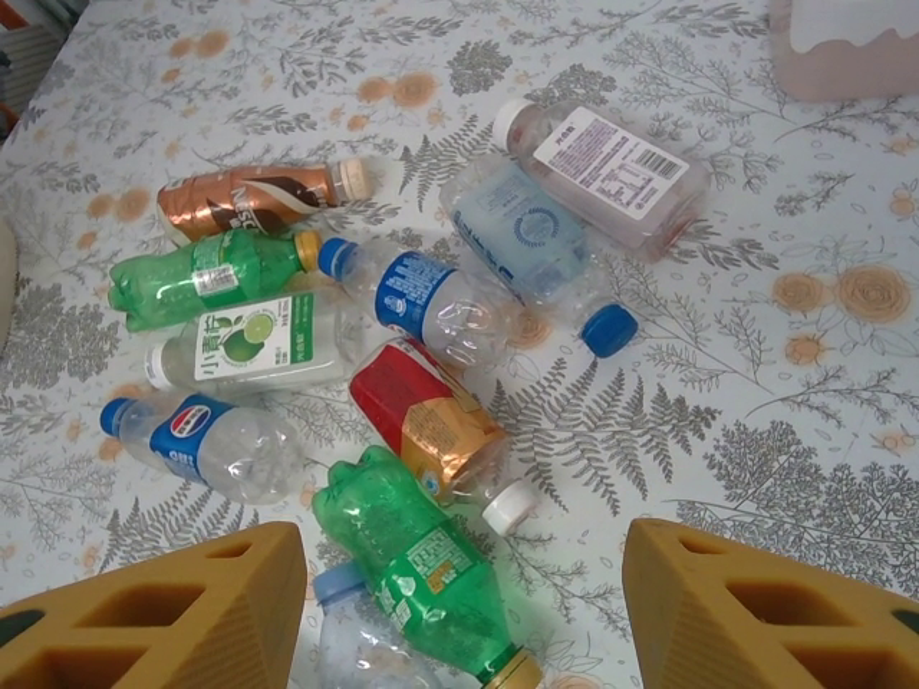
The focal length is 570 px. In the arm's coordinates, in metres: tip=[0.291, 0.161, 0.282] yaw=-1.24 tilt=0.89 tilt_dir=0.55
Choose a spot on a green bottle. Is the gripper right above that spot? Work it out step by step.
Green bottle: pixel (432, 582)
Going straight down, the gripper lands at: (582, 572)
Offset right in the image ≈ -0.072 m
Offset up in the image ≈ -0.004 m
Image right, in the arm's axes = (cos(yaw), sin(yaw)) = (cos(-1.24), sin(-1.24)) = (0.325, -0.946)
Image up, in the arm's axes = (-sin(yaw), cos(yaw)) = (0.946, 0.325)
Move = offset right · image right + offset up · image up = -0.072 · (0.325, -0.946) + (-0.004) · (0.946, 0.325) = (-0.027, 0.067) m
New position = tip + move = (0.291, 0.161) + (-0.027, 0.067) = (0.264, 0.228) m
Length of the move = √((-0.027)² + 0.067²) = 0.072 m
Lined up (within 0.02 m)? 0.072 ≥ 0.02, so no
